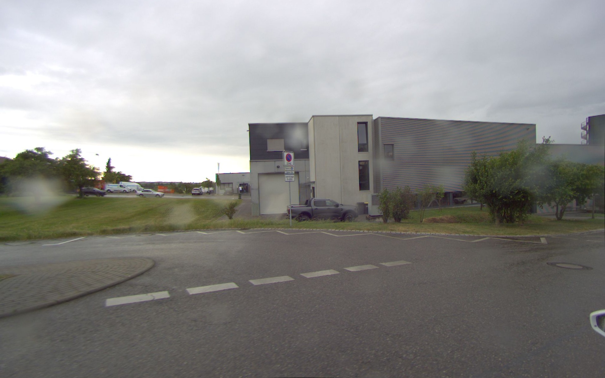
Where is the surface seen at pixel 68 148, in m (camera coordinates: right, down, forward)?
(-31.37, -5.47, 41.19)

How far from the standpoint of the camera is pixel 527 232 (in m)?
11.9

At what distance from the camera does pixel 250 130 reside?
30.5 m

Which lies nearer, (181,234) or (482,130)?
(181,234)

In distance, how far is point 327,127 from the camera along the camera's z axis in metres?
28.0

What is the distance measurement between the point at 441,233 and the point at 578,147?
39.9 metres

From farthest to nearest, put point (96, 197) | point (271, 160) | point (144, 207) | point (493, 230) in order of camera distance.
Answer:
point (96, 197), point (144, 207), point (271, 160), point (493, 230)

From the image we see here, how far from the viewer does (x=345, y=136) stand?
28.3 meters

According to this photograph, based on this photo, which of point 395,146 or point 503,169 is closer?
point 503,169

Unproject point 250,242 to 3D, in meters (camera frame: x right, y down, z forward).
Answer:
(-1.62, 1.49, 9.32)

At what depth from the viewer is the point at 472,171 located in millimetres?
14523

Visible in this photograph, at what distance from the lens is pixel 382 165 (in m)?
27.7

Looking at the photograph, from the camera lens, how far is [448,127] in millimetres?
30351

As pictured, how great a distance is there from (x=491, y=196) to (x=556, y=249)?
5769 mm

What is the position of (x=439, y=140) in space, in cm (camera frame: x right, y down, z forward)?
(1300, -475, 2995)

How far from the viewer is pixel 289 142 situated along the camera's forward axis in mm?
30933

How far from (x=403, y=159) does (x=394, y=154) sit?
102cm

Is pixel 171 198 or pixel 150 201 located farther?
pixel 171 198

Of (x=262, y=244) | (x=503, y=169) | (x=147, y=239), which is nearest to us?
(x=262, y=244)

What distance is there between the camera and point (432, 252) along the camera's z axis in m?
7.78

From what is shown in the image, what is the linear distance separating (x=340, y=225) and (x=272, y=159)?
1840cm

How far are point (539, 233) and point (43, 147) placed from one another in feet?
171

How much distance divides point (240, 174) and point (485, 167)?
6495cm
